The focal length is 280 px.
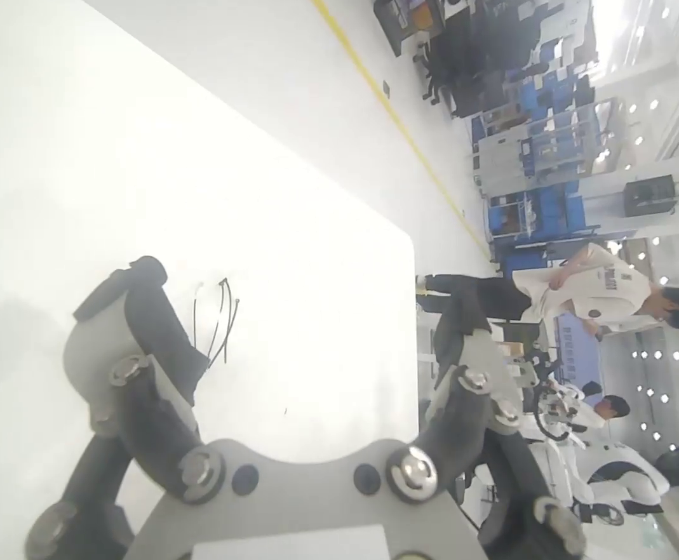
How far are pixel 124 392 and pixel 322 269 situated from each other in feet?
1.377

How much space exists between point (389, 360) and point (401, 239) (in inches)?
12.71

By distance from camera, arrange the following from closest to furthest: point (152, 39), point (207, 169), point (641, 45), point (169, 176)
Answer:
point (169, 176), point (207, 169), point (152, 39), point (641, 45)

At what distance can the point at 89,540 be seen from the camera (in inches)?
2.26

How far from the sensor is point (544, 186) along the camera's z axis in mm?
4919

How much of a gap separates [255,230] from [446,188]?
401.8cm

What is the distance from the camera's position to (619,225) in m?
4.634

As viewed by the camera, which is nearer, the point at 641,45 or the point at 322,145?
the point at 322,145

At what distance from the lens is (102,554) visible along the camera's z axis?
0.186 feet

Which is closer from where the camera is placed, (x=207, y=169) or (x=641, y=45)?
(x=207, y=169)

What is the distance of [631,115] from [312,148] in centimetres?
527.5

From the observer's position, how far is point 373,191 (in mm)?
2291

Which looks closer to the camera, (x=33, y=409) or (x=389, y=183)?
(x=33, y=409)

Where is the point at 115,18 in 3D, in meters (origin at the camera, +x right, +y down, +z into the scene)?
(-0.726, -0.842, 0.838)

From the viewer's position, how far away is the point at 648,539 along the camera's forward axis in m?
3.785

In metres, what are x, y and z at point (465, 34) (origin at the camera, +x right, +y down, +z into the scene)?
(1.378, -2.745, 3.293)

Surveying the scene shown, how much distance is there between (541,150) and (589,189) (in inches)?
37.34

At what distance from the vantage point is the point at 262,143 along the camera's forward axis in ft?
1.293

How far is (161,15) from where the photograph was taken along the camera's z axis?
96.3 cm

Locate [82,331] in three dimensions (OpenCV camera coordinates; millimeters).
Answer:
(-82, 16, 82)

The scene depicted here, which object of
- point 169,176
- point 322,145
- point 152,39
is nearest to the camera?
point 169,176

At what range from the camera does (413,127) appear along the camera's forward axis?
123.49 inches
